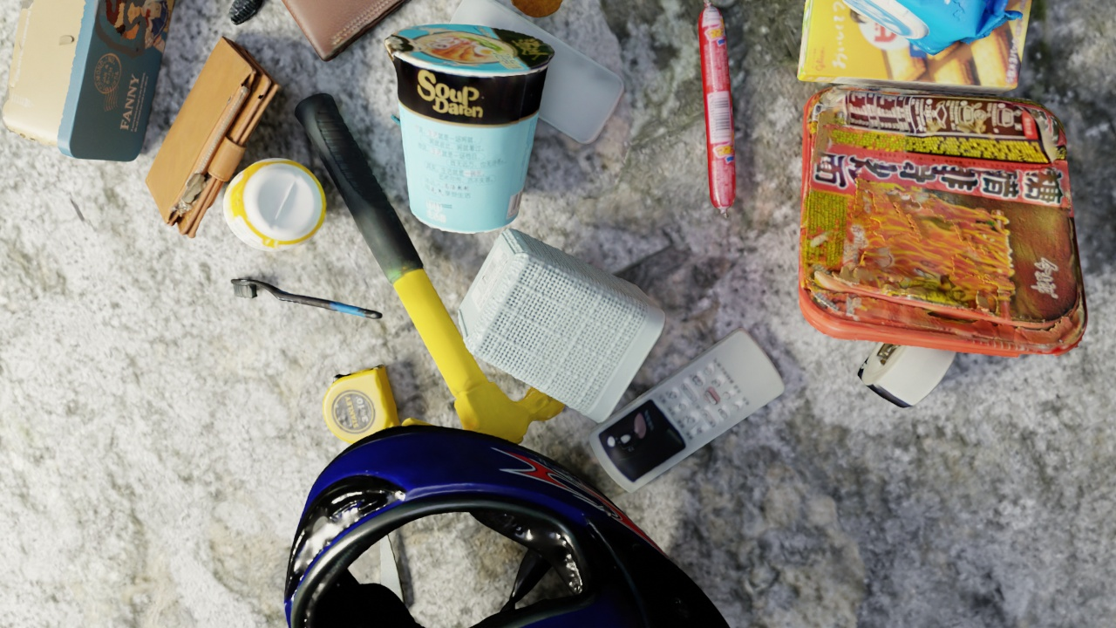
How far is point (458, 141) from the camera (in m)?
0.494
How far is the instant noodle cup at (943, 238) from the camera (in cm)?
51.4
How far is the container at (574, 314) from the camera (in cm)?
55.5
